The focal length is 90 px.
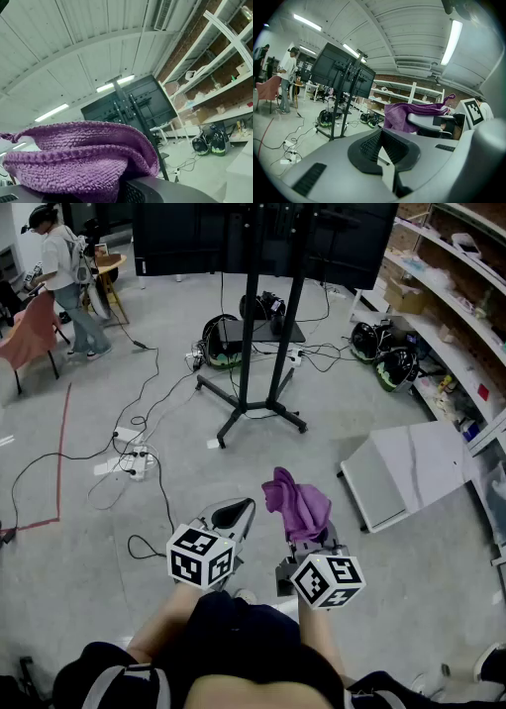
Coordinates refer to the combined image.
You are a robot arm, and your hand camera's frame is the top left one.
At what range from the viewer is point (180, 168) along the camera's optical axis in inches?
56.73

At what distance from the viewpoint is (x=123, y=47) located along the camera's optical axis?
2237 millimetres

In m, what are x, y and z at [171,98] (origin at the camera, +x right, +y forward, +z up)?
(1.208, 2.530, 0.095)

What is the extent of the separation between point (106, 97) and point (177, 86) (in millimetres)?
2407

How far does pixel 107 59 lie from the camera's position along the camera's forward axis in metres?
2.314

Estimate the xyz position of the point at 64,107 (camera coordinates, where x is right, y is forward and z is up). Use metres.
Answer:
(-1.820, 2.422, -0.102)

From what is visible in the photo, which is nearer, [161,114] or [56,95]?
[161,114]

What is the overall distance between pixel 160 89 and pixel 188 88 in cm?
156.3

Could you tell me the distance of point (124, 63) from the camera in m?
2.782

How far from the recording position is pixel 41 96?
76.86 inches

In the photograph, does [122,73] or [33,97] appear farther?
[122,73]

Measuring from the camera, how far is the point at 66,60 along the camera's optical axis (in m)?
1.698

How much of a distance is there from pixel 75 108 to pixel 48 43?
2.380m

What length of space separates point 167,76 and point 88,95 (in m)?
2.828

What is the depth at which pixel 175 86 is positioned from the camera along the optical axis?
2.889 m

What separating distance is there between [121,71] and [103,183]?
314.8cm

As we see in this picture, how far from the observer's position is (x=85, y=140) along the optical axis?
0.060 meters

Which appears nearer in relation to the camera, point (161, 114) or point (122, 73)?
point (161, 114)

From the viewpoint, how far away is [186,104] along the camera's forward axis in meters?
2.209

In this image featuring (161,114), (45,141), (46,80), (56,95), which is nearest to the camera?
(45,141)

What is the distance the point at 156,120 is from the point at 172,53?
8.171ft

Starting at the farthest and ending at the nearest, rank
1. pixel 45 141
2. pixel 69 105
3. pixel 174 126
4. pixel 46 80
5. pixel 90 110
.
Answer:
pixel 174 126 > pixel 69 105 > pixel 46 80 > pixel 90 110 > pixel 45 141

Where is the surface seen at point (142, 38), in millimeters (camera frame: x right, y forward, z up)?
(418, 2189, 1509)
